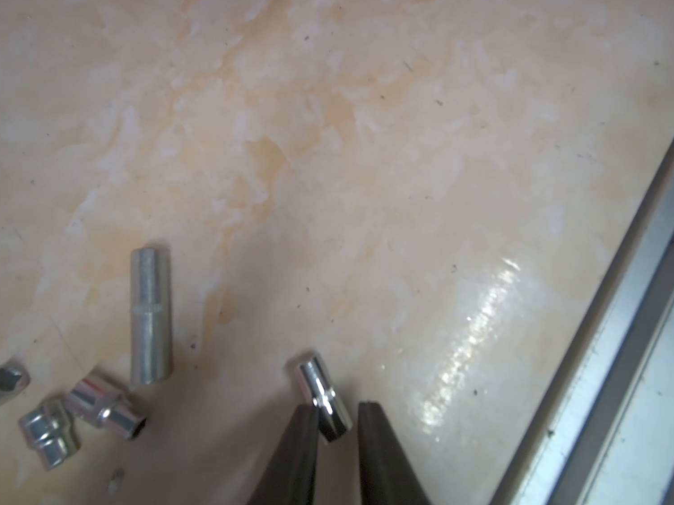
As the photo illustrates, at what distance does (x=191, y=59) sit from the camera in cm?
14.4

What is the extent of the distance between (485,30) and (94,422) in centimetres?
22.2

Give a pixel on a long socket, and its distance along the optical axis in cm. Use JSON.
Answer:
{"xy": [150, 319], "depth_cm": 10.8}

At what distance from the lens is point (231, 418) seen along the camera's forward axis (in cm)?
10.9

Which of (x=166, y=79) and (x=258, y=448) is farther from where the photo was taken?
(x=166, y=79)

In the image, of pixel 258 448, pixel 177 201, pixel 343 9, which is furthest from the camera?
pixel 343 9

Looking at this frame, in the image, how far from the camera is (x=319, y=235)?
0.406 ft

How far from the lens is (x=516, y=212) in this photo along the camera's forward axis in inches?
4.91

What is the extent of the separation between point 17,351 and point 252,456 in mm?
100

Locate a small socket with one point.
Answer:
[322, 398]

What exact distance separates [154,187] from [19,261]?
0.06 meters

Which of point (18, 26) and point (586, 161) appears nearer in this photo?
point (586, 161)

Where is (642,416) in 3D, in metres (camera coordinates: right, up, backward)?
(0.107, -0.054, -0.107)

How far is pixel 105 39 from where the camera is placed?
147 mm

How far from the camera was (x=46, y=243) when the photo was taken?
12.6cm

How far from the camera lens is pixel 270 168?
131 mm

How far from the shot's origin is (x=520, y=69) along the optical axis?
0.14m

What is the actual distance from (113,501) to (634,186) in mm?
230

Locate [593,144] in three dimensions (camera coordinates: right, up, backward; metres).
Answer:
(0.111, 0.044, -0.131)
